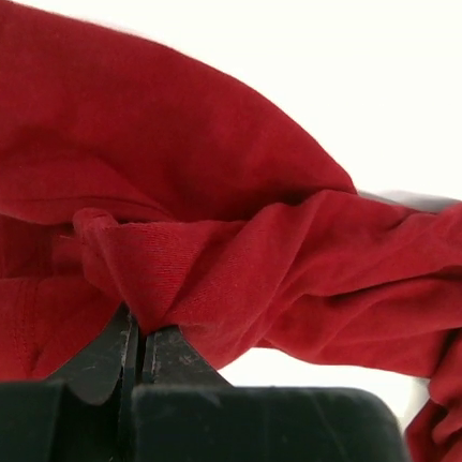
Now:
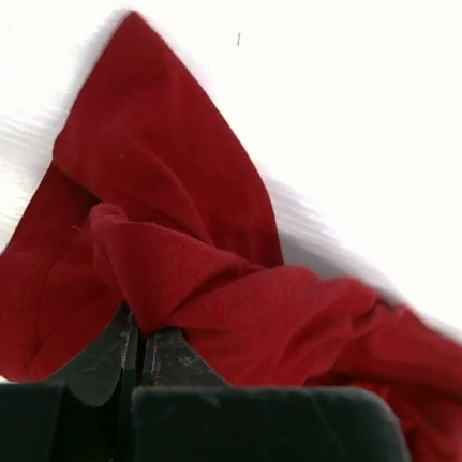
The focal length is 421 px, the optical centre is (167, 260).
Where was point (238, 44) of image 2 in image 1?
out of view
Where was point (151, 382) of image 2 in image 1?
on the gripper
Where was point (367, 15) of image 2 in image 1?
out of view
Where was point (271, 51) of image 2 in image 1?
out of view
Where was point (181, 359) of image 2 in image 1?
on the gripper
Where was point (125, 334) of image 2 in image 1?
on the gripper
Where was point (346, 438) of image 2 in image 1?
on the gripper
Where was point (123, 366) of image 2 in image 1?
on the gripper
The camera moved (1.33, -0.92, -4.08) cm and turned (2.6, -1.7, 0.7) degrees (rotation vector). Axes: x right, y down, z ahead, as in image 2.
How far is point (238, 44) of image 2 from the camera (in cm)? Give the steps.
Match in image 1: out of view, so can't triangulate
Depth by eye ≈ 21.9 cm
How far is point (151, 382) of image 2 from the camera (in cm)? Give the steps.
Match in image 1: it moves with the camera, so can't triangulate
Depth by eye ≈ 7.9 cm
